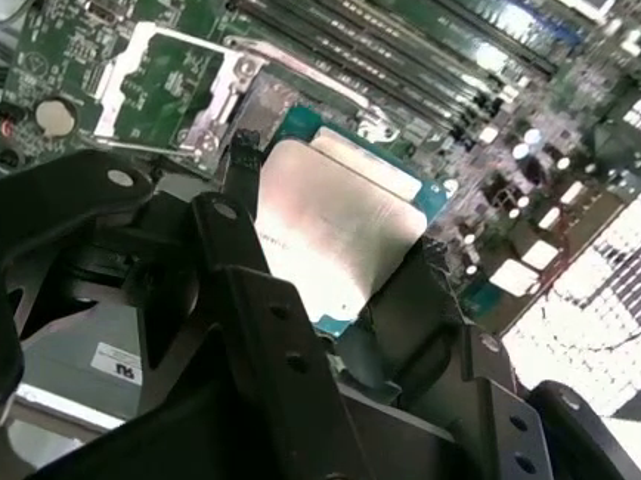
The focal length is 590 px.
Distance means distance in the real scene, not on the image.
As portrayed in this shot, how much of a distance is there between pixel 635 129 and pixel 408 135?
0.111 meters

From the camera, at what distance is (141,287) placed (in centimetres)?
10.3

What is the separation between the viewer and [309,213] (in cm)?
14.2

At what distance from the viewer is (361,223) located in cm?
14.4

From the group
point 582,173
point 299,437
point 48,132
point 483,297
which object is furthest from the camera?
point 483,297

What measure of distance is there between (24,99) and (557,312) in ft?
1.184

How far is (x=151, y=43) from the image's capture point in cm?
29.4

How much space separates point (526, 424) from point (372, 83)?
9.42 inches

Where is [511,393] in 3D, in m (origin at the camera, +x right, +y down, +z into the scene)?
(0.034, 0.027, 0.105)

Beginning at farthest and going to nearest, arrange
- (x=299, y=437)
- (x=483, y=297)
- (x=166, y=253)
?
1. (x=483, y=297)
2. (x=166, y=253)
3. (x=299, y=437)

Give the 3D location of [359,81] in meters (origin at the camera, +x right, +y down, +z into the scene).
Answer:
(0.020, -0.081, 0.307)

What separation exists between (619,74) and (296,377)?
30.1 centimetres

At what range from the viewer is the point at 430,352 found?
128 millimetres

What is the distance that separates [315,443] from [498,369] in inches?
2.19

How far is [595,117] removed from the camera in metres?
0.323

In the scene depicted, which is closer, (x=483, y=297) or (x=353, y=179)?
(x=353, y=179)

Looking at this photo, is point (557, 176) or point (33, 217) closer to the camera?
point (33, 217)

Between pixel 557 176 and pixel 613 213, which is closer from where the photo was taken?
pixel 613 213

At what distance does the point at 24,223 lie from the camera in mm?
82

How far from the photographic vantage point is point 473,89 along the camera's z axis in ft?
1.009

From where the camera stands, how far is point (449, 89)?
0.309 meters

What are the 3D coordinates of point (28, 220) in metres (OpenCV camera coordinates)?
(-0.043, -0.003, 0.083)
